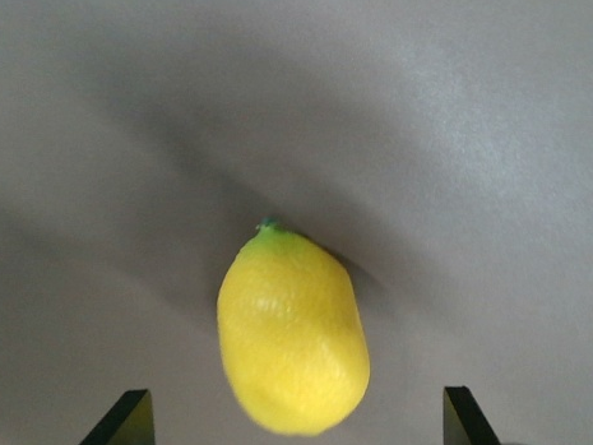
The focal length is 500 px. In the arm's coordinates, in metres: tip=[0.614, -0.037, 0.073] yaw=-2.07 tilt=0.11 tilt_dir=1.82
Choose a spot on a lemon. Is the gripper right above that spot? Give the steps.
Lemon: pixel (295, 334)
Spot straight below the gripper: (308, 360)
Gap right in the image ~ -0.005 m
Gap up in the image ~ 0.010 m
Image right, in the arm's axes = (cos(yaw), sin(yaw)) = (cos(-2.07), sin(-2.07)) = (-0.479, -0.878)
Image up, in the arm's axes = (-sin(yaw), cos(yaw)) = (0.878, -0.479)
Move = gap right * image right + gap up * image up = -0.005 * (-0.479, -0.878) + 0.010 * (0.878, -0.479) = (0.011, 0.000) m
Goal = tip + move = (0.614, -0.037) + (0.011, 0.000) = (0.625, -0.037) m
Length of the move = sqrt(0.011**2 + 0.000**2) = 0.011 m
Lined up (within 0.02 m)? 0.011 < 0.02, so yes
